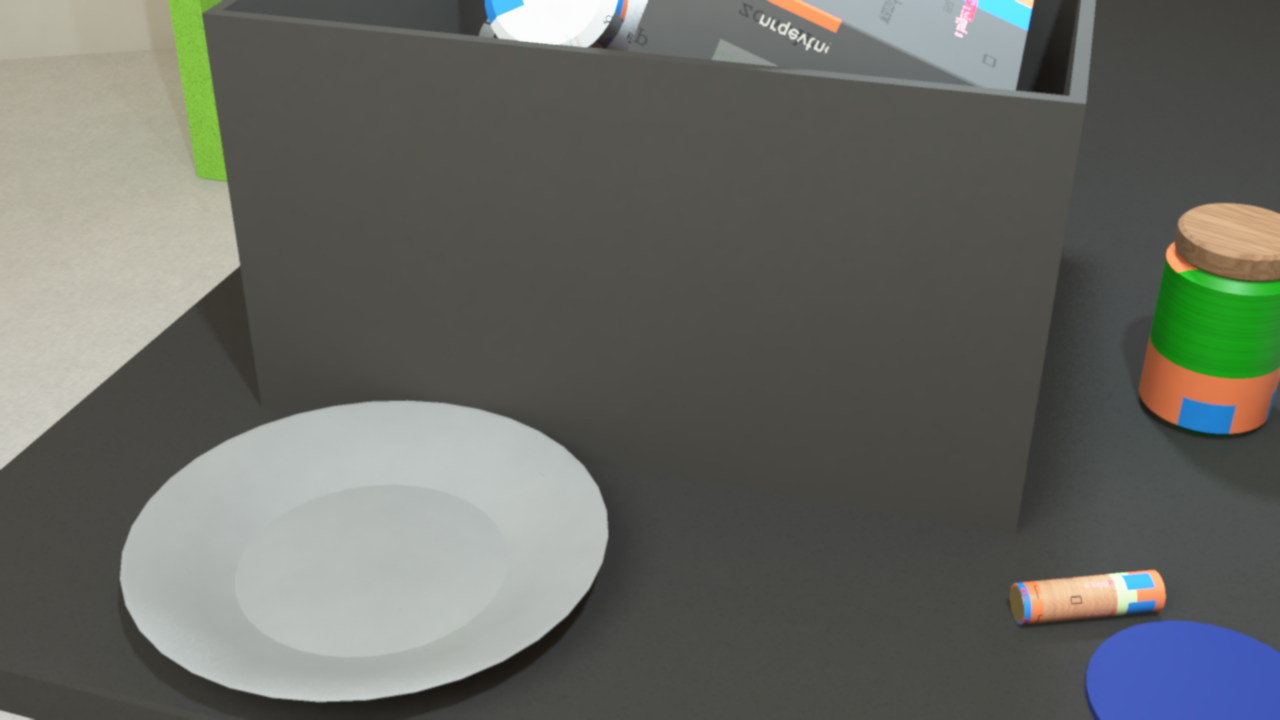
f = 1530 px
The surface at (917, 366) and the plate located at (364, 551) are 10.7 in apart.
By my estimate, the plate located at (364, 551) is 28.3 in from the camera.
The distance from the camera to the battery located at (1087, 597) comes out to 26.5 in.
